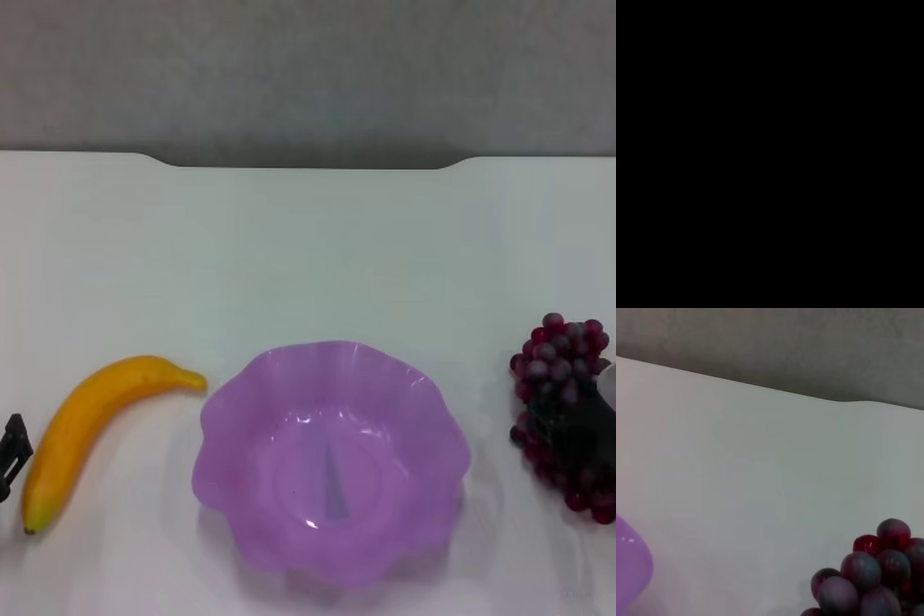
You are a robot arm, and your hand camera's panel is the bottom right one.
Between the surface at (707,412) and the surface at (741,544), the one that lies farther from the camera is the surface at (707,412).
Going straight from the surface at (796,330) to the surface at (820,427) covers 13.9 cm.
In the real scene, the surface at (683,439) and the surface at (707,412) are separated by 6.4 cm, point to point.
